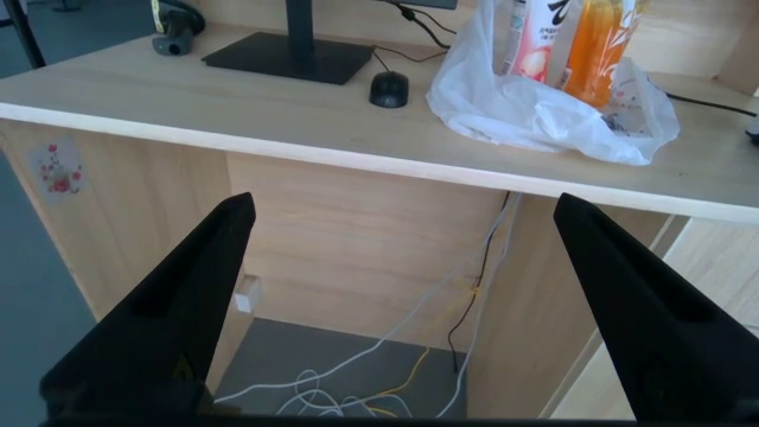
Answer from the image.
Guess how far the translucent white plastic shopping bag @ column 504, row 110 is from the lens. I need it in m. 0.43 m.
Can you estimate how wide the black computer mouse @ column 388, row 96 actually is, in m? 0.05 m.
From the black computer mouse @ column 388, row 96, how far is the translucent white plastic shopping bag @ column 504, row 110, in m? 0.16 m.
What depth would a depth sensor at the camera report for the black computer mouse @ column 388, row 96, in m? 0.51 m.
